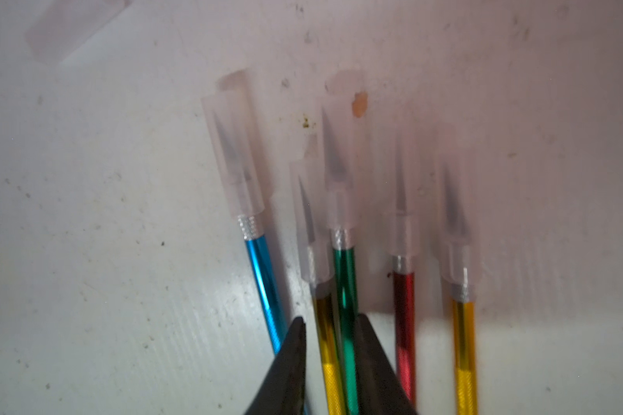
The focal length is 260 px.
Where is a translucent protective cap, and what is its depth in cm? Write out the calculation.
Position in the image: (336, 138)
Endpoints: (324, 163), (353, 161)
Size in pixels = √((353 - 324)² + (163 - 161)²) = 29 px
Physical size ≈ 1.1 cm
Depth = focal length × physical size / size in pixels = 260 × 1.1 / 29 = 9.9 cm
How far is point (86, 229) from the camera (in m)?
0.120
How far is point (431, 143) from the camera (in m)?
0.090
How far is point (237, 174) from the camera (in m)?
0.104
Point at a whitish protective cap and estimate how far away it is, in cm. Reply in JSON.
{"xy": [226, 128], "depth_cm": 10.0}
